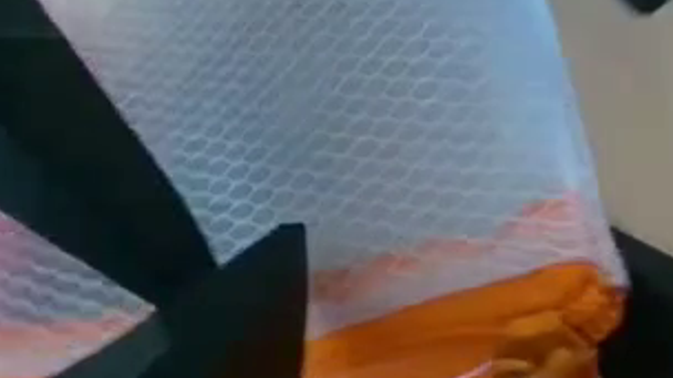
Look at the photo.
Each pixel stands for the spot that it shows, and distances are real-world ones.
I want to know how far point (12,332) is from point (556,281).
It's about 116 millimetres.
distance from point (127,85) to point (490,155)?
About 93 millimetres, straight-line.
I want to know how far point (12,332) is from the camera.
The camera is 156 millimetres from point (12,332).
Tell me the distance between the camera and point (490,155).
118 millimetres from the camera.
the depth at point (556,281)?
94 millimetres, roughly.
